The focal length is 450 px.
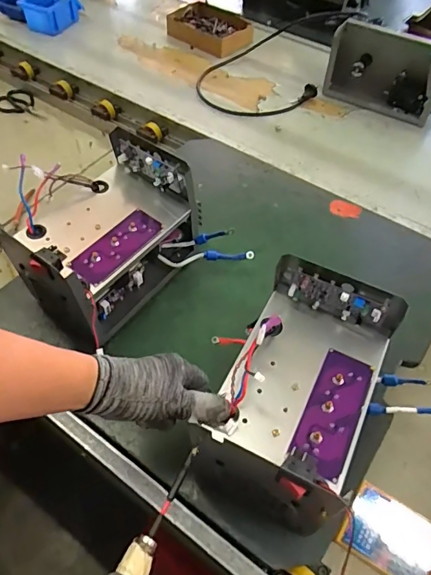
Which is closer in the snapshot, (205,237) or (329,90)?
(205,237)

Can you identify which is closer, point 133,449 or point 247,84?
point 133,449

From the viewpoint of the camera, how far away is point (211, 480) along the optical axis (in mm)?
563

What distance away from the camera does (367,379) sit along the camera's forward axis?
50.2 centimetres

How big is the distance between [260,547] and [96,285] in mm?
363

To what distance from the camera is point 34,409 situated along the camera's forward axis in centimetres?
40.1

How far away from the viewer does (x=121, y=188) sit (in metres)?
0.730

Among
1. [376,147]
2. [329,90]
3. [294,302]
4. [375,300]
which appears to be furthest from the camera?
[329,90]

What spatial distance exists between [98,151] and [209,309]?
22.90 inches

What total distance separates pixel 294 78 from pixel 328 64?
8.9 centimetres

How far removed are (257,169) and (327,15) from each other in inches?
19.57

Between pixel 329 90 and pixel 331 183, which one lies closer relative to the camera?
pixel 331 183

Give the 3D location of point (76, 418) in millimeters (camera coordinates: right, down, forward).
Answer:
(-184, 173, 604)

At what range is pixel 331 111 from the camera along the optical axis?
3.524 ft

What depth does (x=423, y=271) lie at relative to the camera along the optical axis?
0.760 meters

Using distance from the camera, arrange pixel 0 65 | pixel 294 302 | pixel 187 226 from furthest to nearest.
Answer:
pixel 0 65, pixel 187 226, pixel 294 302

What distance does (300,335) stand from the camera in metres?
0.551

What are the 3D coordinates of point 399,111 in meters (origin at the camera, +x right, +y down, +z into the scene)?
(0.440, -0.420, 1.071)

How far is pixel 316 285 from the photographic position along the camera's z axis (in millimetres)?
518

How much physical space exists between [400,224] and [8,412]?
72.3cm

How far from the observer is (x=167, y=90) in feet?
3.696

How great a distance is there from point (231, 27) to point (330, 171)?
2.104 feet

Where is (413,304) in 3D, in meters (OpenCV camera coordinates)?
(0.316, 0.026, 0.719)
